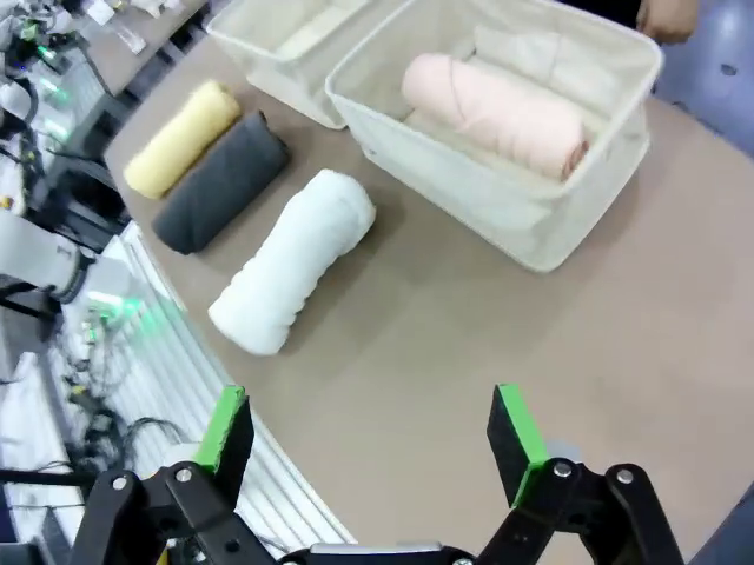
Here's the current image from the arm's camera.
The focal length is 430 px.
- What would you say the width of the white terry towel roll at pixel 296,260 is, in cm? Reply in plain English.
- Edge to edge, the white terry towel roll at pixel 296,260 spans 6.9 cm.
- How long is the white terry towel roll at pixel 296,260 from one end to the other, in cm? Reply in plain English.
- The length of the white terry towel roll at pixel 296,260 is about 20.9 cm.
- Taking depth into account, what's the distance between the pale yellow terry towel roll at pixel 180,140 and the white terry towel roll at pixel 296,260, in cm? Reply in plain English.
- The distance separating the pale yellow terry towel roll at pixel 180,140 and the white terry towel roll at pixel 296,260 is roughly 34.2 cm.
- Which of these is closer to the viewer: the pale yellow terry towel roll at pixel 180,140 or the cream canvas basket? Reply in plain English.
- Between the pale yellow terry towel roll at pixel 180,140 and the cream canvas basket, the one that comes first in depth is the cream canvas basket.
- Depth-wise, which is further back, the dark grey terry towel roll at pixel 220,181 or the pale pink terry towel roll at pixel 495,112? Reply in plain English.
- For the dark grey terry towel roll at pixel 220,181 versus the pale pink terry towel roll at pixel 495,112, the deeper object is the dark grey terry towel roll.
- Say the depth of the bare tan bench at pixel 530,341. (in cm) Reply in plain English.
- From the viewpoint of this photo, the bare tan bench is 38.2 cm away.
